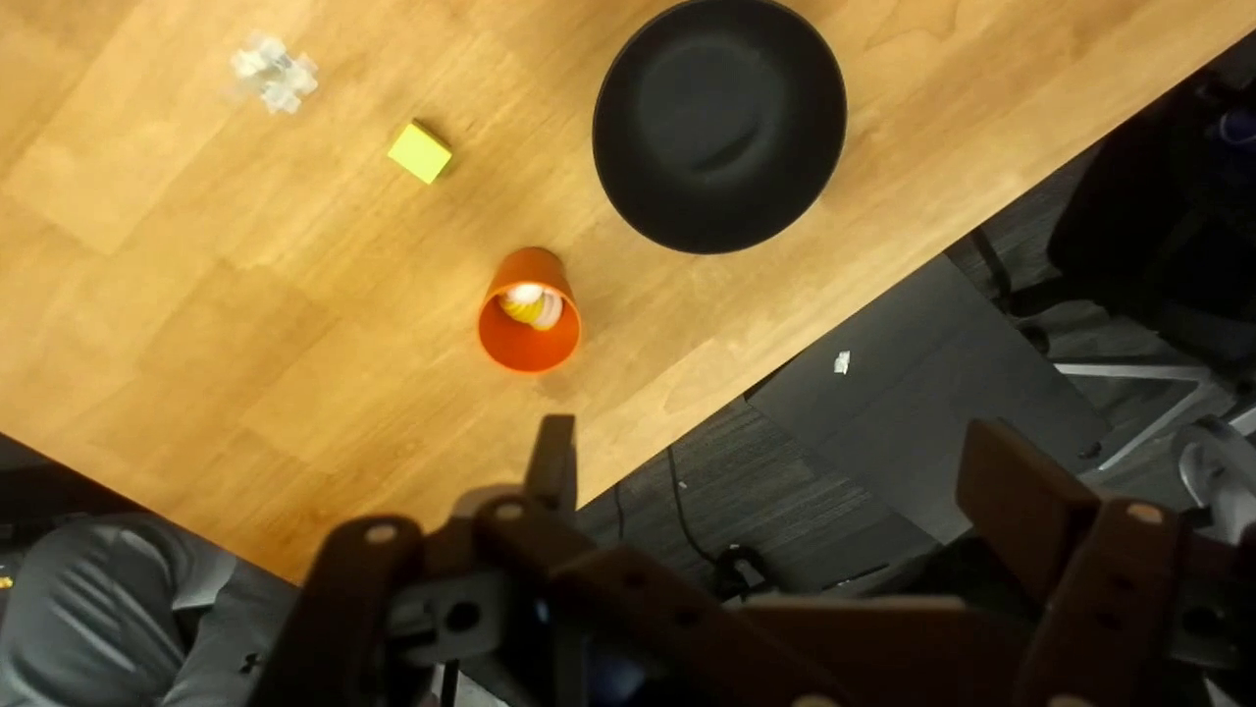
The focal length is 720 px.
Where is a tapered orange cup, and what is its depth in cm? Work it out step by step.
Location: (530, 351)
Edges: (506, 257), (545, 372)
Size in pixels = sqrt((545 - 506)^2 + (372 - 257)^2) = 121 px
Actual size: about 9.2 cm
Depth = focal length * actual size / size in pixels = 720 * 9.2 / 121 = 54.7 cm
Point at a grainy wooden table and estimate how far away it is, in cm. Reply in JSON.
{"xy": [246, 246], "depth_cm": 55.7}
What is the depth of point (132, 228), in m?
0.54
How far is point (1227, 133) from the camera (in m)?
1.18
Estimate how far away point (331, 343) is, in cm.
60.9
